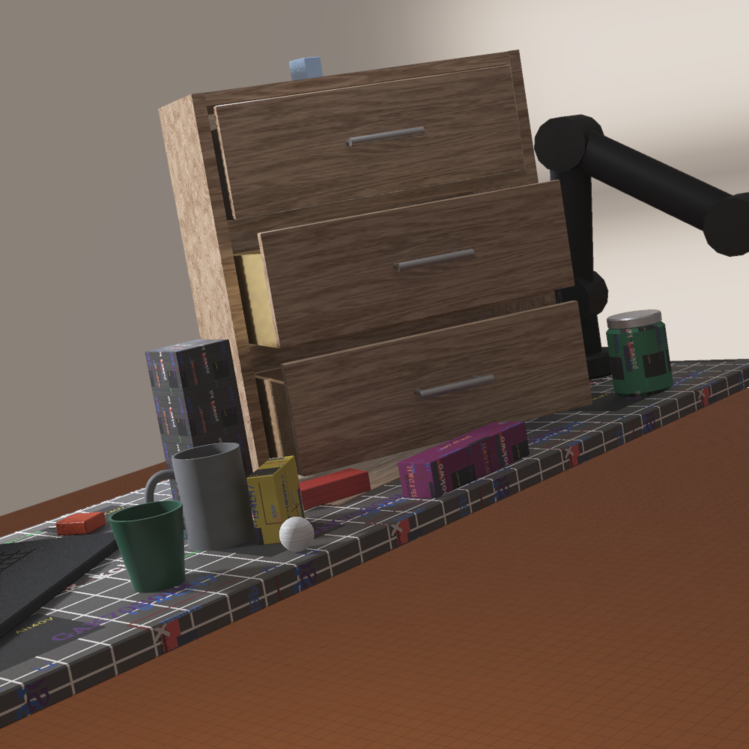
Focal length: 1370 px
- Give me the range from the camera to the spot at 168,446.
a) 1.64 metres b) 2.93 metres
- a) 1.64 metres
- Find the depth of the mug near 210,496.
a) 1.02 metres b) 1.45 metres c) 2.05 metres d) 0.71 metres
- b) 1.45 metres
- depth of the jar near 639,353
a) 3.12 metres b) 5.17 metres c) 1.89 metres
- c) 1.89 metres
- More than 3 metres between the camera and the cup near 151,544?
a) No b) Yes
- a) No
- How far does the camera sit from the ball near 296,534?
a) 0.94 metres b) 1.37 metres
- b) 1.37 metres
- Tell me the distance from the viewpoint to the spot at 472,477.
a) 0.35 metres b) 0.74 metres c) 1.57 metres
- c) 1.57 metres
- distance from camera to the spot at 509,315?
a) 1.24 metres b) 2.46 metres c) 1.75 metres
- c) 1.75 metres
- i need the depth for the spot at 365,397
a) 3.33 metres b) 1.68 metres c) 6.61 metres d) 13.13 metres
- b) 1.68 metres
